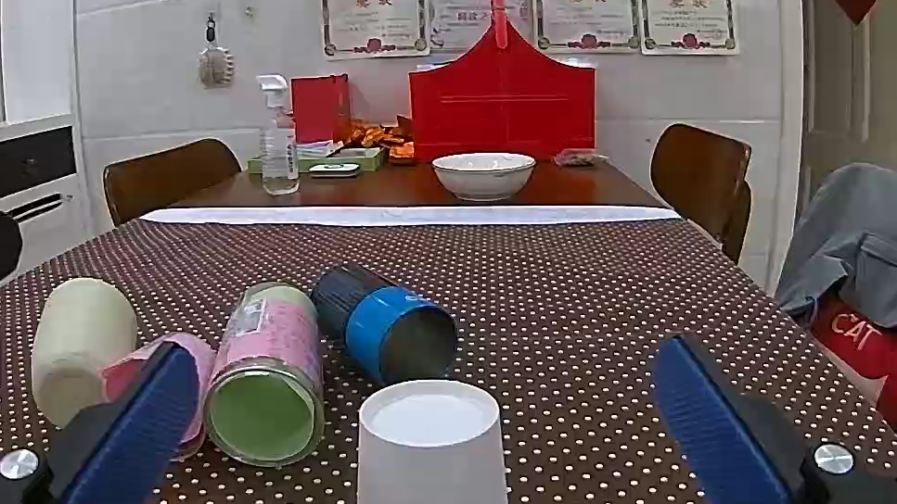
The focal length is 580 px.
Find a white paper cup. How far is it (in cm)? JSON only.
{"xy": [431, 498], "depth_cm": 18.2}
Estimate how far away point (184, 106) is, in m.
1.542
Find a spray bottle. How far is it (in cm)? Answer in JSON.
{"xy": [278, 151], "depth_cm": 102.7}
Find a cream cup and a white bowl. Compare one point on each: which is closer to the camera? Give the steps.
Cream cup: pixel (81, 346), depth ≈ 30.1 cm
White bowl: pixel (482, 174), depth ≈ 88.3 cm
Comparison: 30.1 < 88.3
Answer: cream cup
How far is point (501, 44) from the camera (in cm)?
120.5
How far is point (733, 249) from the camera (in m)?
0.951
